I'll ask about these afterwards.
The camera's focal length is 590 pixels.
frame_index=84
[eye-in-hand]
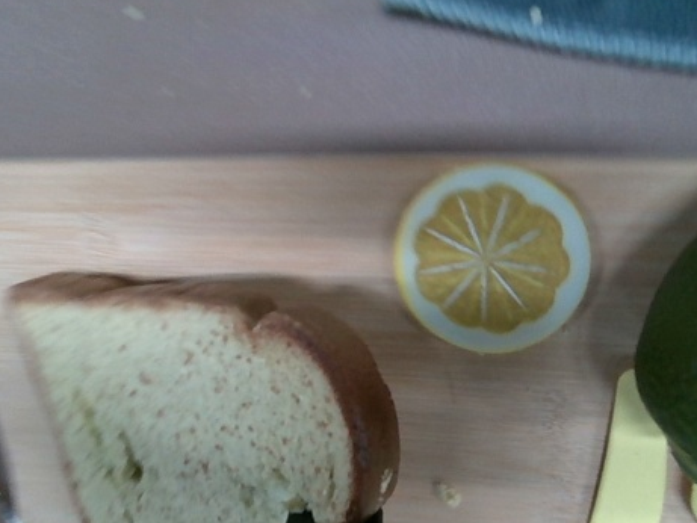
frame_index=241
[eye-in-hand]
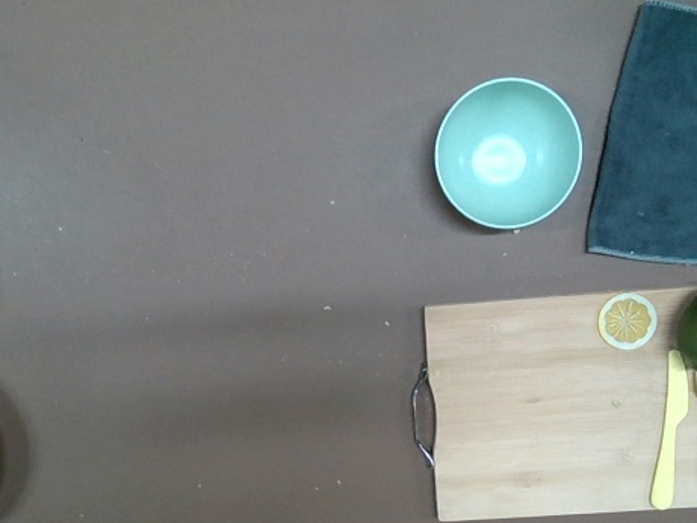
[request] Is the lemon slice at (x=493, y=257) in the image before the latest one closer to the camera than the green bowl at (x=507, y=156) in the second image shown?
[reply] Yep
